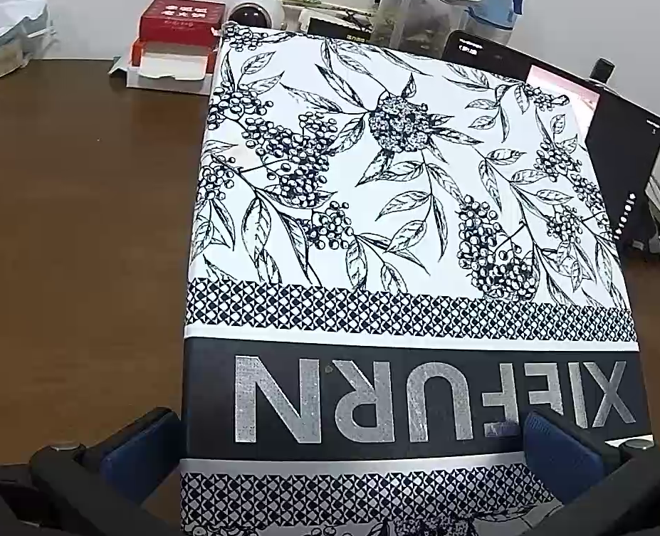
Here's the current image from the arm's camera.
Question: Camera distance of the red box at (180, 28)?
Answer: Approx. 23.7 inches.

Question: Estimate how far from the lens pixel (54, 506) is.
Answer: Approx. 3.1 inches.

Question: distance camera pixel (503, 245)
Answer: Approx. 6.6 inches.

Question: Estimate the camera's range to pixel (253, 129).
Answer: Approx. 6.4 inches.

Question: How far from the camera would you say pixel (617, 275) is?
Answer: Approx. 7.0 inches.

